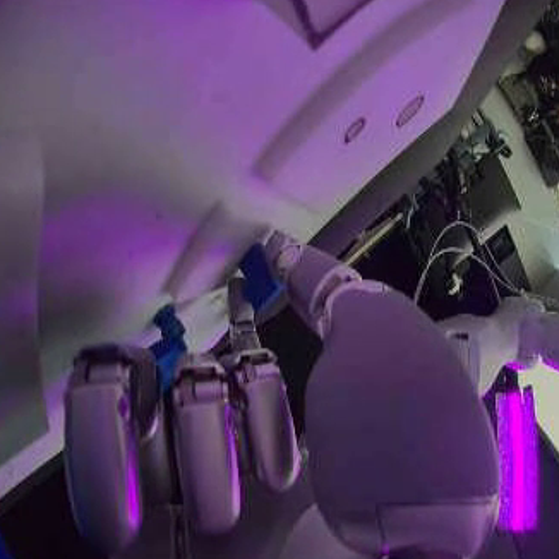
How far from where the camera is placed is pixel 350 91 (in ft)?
0.248

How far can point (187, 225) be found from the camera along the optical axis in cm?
9.0

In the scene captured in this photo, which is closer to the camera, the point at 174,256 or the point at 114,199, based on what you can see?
the point at 114,199

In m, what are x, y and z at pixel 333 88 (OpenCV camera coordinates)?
(0.019, -0.059, 0.077)

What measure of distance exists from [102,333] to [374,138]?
16.4 centimetres

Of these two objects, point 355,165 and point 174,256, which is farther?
point 355,165

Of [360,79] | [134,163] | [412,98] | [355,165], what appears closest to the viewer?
[134,163]

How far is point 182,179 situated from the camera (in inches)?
2.79

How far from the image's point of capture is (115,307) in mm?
88

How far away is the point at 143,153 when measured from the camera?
5.3cm

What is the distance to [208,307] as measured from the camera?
18.2cm

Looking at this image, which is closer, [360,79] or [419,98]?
[360,79]

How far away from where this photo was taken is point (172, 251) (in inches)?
3.74

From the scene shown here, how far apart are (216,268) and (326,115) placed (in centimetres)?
8.4

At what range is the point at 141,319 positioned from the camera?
0.113 m

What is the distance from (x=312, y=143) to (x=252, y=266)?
0.210 feet

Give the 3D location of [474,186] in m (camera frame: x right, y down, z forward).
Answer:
(1.034, -0.463, 0.963)

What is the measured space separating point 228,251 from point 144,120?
0.271ft

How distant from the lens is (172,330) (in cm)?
12.4

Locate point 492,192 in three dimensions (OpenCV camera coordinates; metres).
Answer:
(1.099, -0.428, 0.880)

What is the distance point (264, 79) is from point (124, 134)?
0.041 m

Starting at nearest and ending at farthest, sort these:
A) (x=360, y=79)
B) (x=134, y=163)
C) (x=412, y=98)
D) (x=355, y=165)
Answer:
(x=134, y=163), (x=360, y=79), (x=412, y=98), (x=355, y=165)

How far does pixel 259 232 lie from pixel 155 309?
2.76 inches
